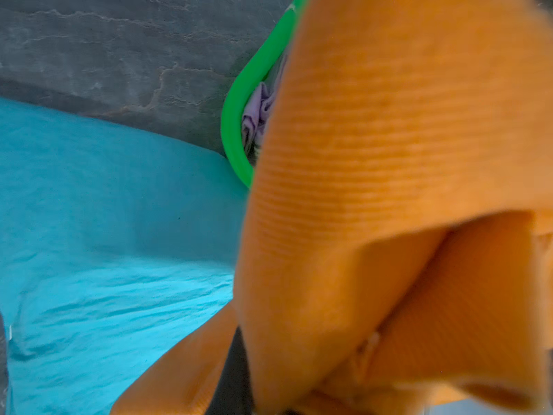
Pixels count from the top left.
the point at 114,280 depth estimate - 22 centimetres
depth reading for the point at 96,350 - 21 centimetres
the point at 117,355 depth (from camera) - 22 centimetres
